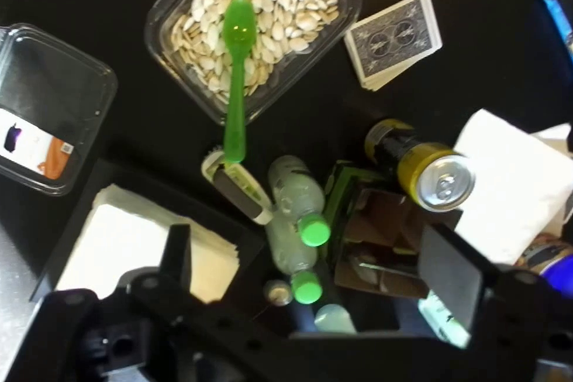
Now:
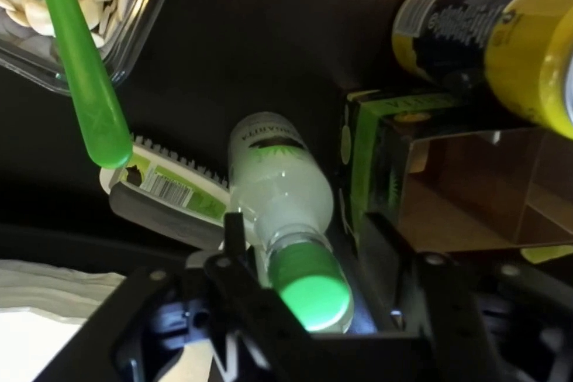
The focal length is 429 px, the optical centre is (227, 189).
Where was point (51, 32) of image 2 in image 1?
[215, 90]
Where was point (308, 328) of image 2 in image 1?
[308, 244]
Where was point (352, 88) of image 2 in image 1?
[340, 157]
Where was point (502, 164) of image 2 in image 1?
[396, 210]
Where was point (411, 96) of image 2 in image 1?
[367, 170]
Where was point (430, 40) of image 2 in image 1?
[381, 148]
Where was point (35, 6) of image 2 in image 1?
[215, 78]
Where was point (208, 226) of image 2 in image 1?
[256, 204]
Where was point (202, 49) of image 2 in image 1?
[273, 116]
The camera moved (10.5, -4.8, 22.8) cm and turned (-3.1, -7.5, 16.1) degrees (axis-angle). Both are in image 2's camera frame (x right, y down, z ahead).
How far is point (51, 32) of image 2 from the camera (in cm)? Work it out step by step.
Match in image 1: (215, 90)
Lens distortion: small
With the camera's turn undone = (215, 90) rotated by (3.1, 7.5, -16.1) degrees = (240, 65)
Shift in x = 240 - 51 = 189 px
Pixels from centre = 240 - 227 = 13 px
Depth = (focal length * move right - pixels from centre * move ahead) / shift = (429 * 10.5 - 13 * 22.8) / 189 = (4504.5 - 296.4) / 189 = 4208.1 / 189 = 22.3 cm
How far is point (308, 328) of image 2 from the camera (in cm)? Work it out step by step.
Match in image 1: (308, 244)
Lens distortion: small
With the camera's turn undone = (308, 244) rotated by (3.1, 7.5, -16.1) degrees = (376, 189)
Shift in y = 189 - 328 = -139 px
Pixels from centre = 189 - 189 = 0 px
Depth = (focal length * move down - pixels from centre * move ahead) / shift = (429 * (-4.8) - 0 * 22.8) / (-139) = (-2059.2 - 0) / (-139) = -2059.2 / (-139) = 14.8 cm
